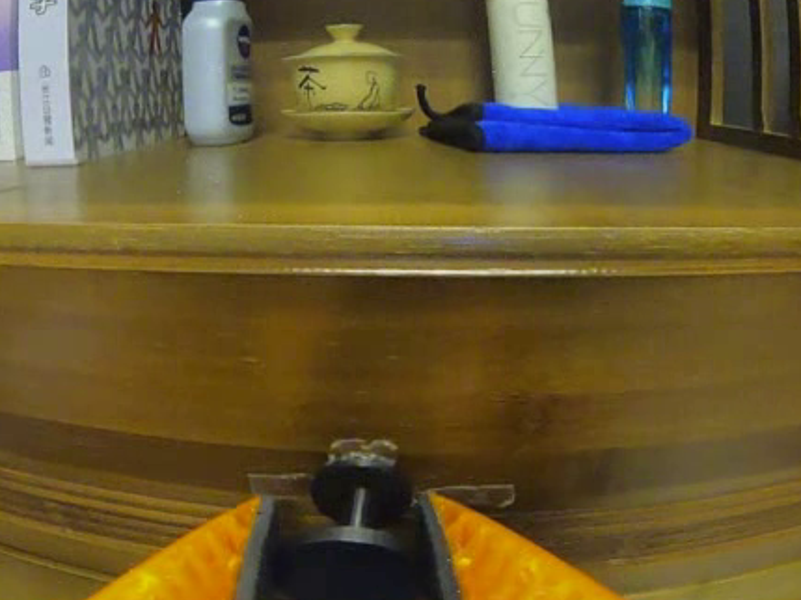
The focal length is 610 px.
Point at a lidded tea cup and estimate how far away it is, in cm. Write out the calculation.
Pixel: (345, 82)
Edges: (291, 81), (397, 81)
Size in the image = 397 − 291 = 106 px
Physical size ≈ 6.5 cm
Distance = focal length × physical size ÷ size in the image = 610 × 6.5 ÷ 106 = 37.4 cm
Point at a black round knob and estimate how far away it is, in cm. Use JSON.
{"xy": [349, 554], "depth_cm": 12.3}
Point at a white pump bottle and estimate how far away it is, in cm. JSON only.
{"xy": [516, 12], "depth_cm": 36.3}
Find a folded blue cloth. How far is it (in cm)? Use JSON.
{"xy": [559, 129], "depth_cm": 30.4}
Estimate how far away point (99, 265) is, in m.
0.16
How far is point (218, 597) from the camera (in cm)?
9.9
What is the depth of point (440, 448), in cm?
16.0
